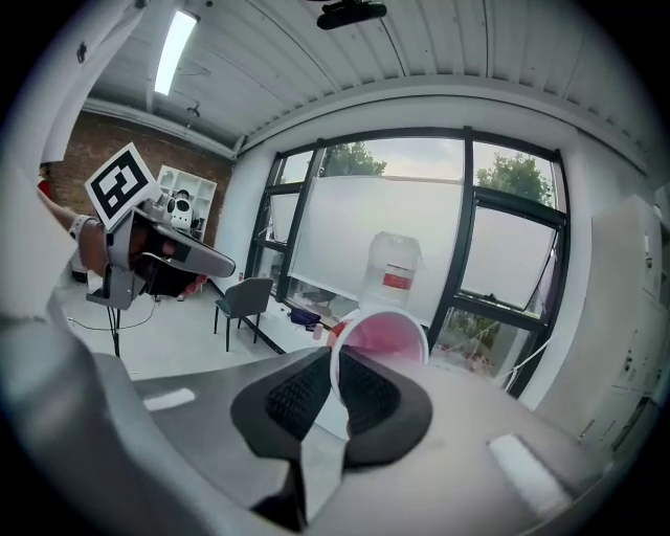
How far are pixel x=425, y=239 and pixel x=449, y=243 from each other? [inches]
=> 7.5 in.
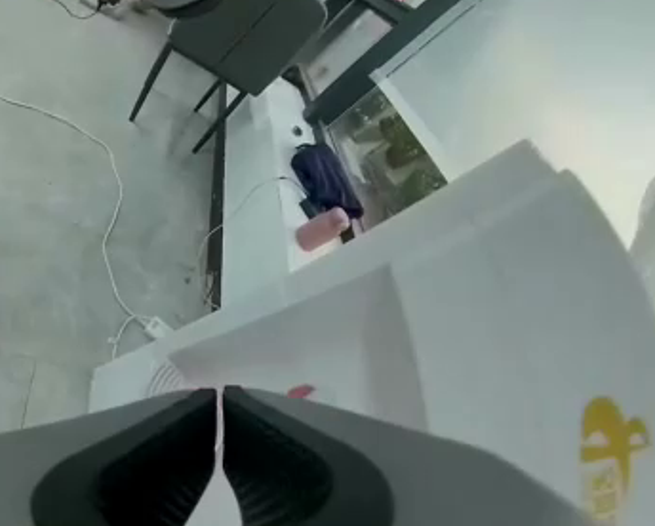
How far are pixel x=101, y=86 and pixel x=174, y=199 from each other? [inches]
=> 24.5 in.
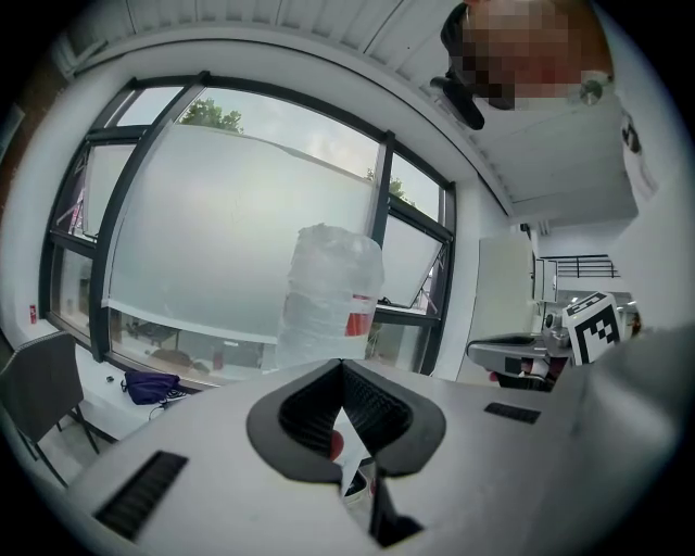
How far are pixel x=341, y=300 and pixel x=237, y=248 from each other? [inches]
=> 29.4 in.
